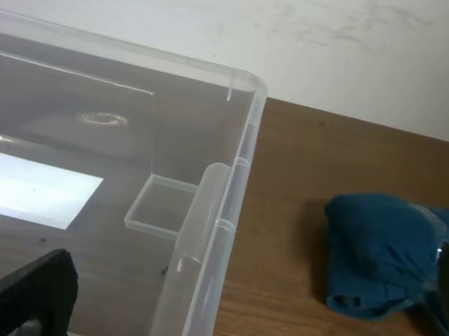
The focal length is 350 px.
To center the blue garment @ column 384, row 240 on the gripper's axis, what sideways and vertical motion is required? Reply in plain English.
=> The alignment correction needed for the blue garment @ column 384, row 240 in the gripper frame is 4.1 in right and 4.2 in down.
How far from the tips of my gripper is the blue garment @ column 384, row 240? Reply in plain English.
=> Measured from the fingertips, the blue garment is 8.0 in away.
